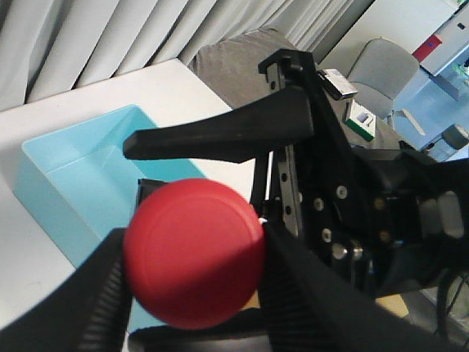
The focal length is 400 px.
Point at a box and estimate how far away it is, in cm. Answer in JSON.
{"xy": [360, 119], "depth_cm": 144.5}
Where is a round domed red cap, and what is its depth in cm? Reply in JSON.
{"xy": [195, 245], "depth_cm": 10.0}
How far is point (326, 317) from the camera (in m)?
0.07
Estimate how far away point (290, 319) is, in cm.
8.9
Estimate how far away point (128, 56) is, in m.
0.88
